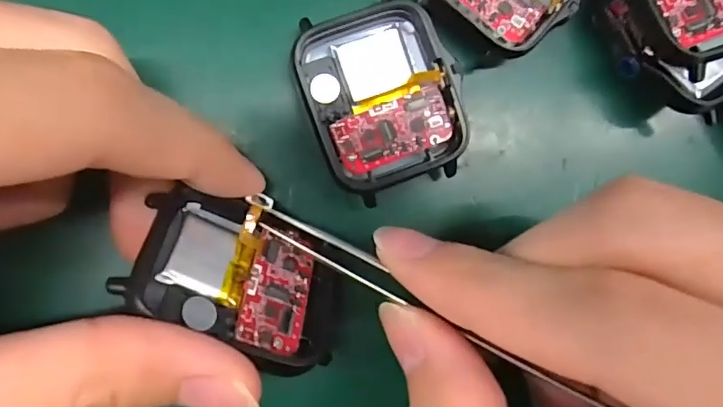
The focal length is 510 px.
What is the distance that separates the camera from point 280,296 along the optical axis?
0.117m

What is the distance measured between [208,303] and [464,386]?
0.053 meters

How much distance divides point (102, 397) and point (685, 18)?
0.156m

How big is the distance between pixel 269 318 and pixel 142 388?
0.100 ft

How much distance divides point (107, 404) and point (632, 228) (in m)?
0.097

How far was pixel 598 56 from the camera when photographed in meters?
0.146

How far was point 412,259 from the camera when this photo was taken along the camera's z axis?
0.368ft

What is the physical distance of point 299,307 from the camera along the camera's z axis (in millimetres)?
118

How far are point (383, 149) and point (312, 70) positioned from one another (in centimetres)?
2.6

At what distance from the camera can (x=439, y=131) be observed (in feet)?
0.432

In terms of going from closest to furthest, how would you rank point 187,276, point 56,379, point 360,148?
point 56,379
point 187,276
point 360,148

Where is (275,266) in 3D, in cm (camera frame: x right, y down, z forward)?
(-2.0, 1.5, 12.0)

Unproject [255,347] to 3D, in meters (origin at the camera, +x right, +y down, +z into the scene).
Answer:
(-0.022, 0.030, 0.108)

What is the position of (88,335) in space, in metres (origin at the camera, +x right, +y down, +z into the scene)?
(-0.047, 0.023, 0.087)

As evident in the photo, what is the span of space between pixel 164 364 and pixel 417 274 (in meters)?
0.052

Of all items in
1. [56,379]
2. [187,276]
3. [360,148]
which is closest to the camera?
[56,379]

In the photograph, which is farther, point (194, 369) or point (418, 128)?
point (418, 128)

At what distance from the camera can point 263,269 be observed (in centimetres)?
11.8

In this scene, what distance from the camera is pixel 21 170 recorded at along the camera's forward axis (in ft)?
0.229

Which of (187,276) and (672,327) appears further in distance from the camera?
(187,276)

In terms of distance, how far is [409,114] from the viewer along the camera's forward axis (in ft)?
0.428

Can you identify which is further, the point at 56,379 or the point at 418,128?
the point at 418,128

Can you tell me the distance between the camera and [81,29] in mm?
92
